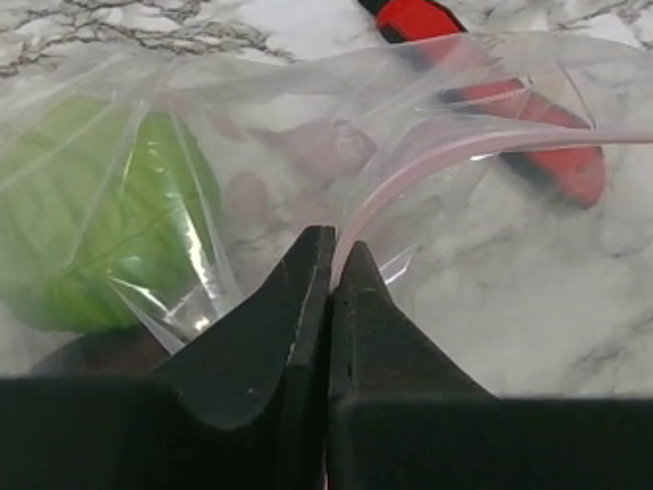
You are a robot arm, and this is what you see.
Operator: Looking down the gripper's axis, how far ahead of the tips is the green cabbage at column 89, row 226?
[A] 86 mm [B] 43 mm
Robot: A
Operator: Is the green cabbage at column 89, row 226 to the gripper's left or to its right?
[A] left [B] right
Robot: A
